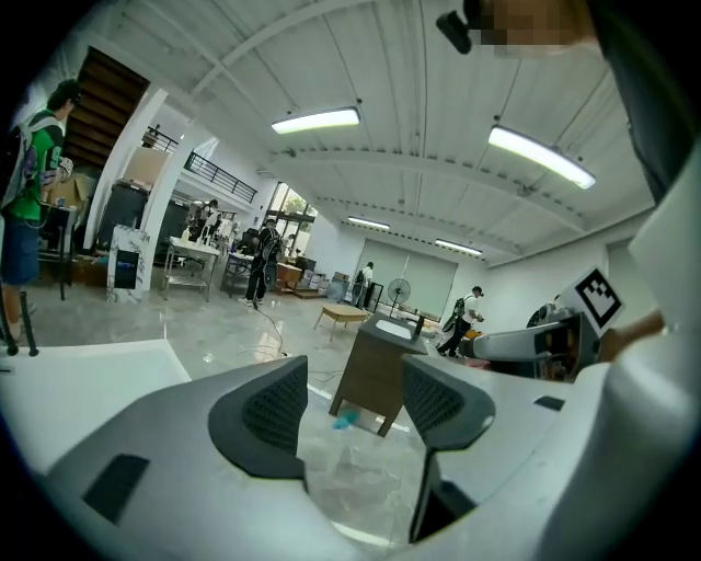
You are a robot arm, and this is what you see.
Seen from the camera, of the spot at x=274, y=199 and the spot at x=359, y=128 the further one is the spot at x=274, y=199.
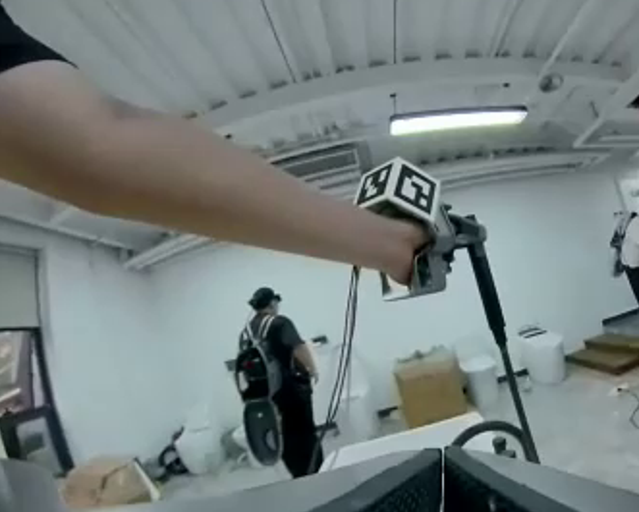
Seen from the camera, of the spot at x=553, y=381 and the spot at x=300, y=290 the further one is the spot at x=300, y=290.
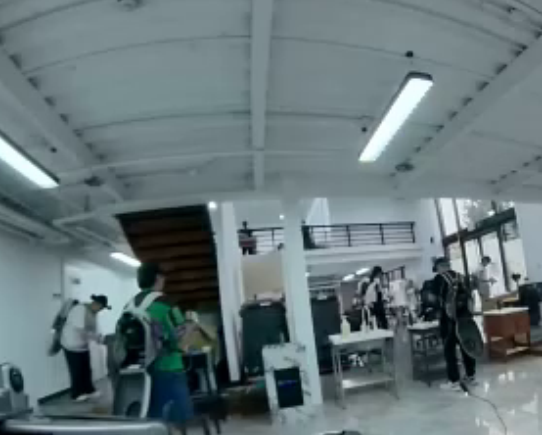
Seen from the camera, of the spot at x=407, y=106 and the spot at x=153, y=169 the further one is the spot at x=153, y=169.
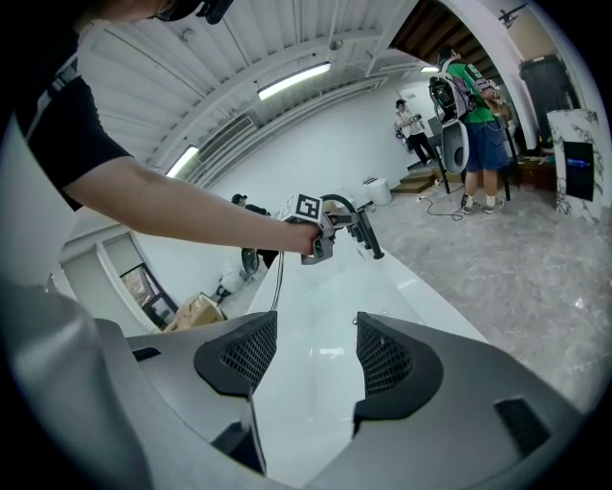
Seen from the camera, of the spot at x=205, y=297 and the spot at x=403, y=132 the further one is the spot at x=403, y=132.
